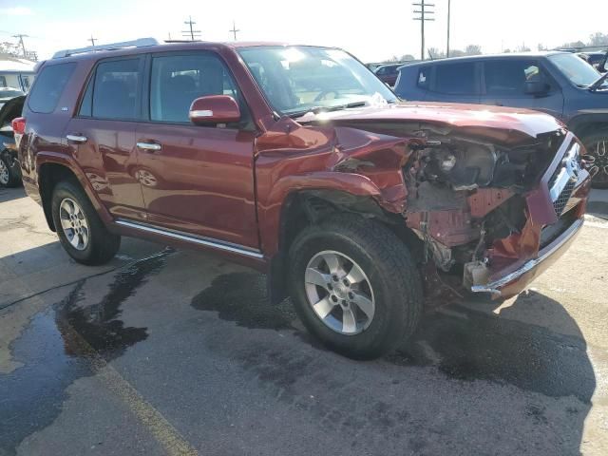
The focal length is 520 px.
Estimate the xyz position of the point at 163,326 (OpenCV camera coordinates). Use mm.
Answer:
(-1041, 730, 3848)

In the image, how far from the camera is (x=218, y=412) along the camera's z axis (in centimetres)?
279

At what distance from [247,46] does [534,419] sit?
9.79ft

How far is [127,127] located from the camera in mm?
4160

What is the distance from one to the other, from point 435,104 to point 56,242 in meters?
4.78

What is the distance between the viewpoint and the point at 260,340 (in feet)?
11.6

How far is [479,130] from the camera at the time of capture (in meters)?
2.78

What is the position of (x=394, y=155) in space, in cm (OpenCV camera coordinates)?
(49, -39, 280)

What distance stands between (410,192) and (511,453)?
136 cm

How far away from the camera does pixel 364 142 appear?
286 cm

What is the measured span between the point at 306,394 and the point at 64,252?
159 inches

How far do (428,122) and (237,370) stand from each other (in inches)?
72.8

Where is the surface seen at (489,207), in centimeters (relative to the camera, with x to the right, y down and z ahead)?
(100, -11, 279)

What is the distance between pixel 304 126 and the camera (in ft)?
10.3

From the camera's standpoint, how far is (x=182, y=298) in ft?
14.2

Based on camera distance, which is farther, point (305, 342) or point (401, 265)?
point (305, 342)

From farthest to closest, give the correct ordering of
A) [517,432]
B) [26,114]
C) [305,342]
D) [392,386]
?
[26,114] → [305,342] → [392,386] → [517,432]

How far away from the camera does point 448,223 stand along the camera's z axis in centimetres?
279

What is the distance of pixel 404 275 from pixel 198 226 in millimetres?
1754

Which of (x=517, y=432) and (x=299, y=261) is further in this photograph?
(x=299, y=261)

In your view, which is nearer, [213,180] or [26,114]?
[213,180]

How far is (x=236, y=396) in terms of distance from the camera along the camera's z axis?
2918mm

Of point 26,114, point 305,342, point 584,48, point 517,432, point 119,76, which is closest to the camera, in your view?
point 517,432
